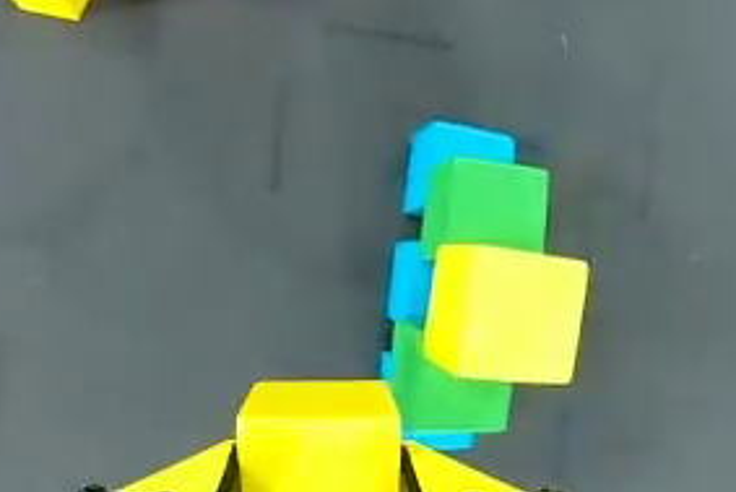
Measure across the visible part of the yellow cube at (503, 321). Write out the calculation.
Physical size ≈ 2.8 cm
Edges: (495, 377), (514, 251)
Size in the image = √((514 - 495)² + (377 - 251)²) = 127 px
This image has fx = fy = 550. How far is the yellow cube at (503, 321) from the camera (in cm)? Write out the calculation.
Distance = focal length · physical size / size in the image = 550 · 2.8 / 127 = 12.1 cm
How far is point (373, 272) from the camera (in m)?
0.204
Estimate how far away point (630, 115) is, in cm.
21.8
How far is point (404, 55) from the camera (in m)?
0.207
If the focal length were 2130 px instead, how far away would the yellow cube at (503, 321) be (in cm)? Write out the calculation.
Distance = focal length · physical size / size in the image = 2130 · 2.8 / 127 = 47.0 cm
